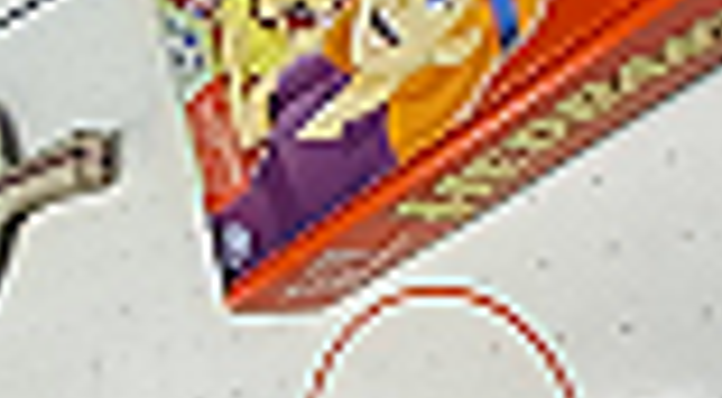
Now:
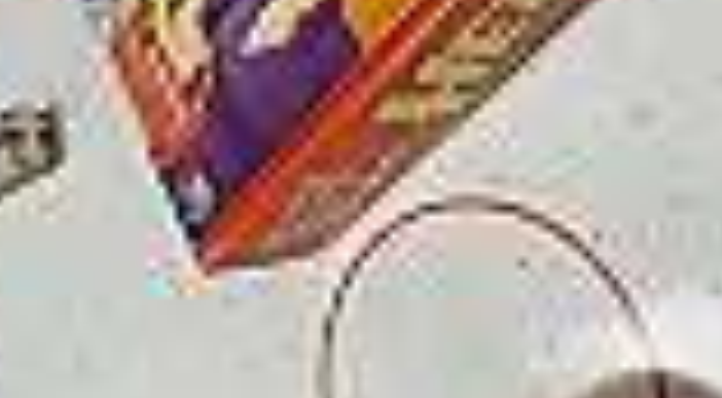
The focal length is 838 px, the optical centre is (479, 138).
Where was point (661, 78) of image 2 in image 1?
[631, 223]
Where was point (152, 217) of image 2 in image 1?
[189, 251]
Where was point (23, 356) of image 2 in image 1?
[43, 346]
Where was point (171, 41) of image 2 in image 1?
[240, 113]
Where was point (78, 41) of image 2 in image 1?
[152, 84]
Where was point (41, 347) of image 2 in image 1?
[62, 341]
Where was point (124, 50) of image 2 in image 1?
[198, 111]
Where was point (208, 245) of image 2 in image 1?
[236, 289]
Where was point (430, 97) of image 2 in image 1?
[442, 204]
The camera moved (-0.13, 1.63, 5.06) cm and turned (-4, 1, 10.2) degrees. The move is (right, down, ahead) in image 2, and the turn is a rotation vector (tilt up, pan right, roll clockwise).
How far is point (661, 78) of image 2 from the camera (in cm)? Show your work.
In image 1: (631, 223)
Lens distortion: small
Without the rotation = (631, 223) rotated by (4, -1, -10.2) degrees = (623, 138)
Shift in y = 138 − 78 = 60 px
Pixels from centre = 138 − 138 = 0 px
Depth = (focal length × move down − pixels from centre × move ahead) / shift = (838 × 1.63 − 0 × 5.06) / 60 = (1365.94 − 0) / 60 = 1365.94 / 60 = 22.8 cm
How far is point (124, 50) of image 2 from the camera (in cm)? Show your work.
In image 1: (198, 111)
Lens distortion: small
Without the rotation = (198, 111) rotated by (4, -1, -10.2) degrees = (175, 104)
Shift in y = 104 − 50 = 54 px
Pixels from centre = 104 − 138 = -34 px
Depth = (focal length × move down − pixels from centre × move ahead) / shift = (838 × 1.63 − (-34) × 5.06) / 54 = (1365.94 − (-172.04)) / 54 = 1537.98 / 54 = 28.5 cm
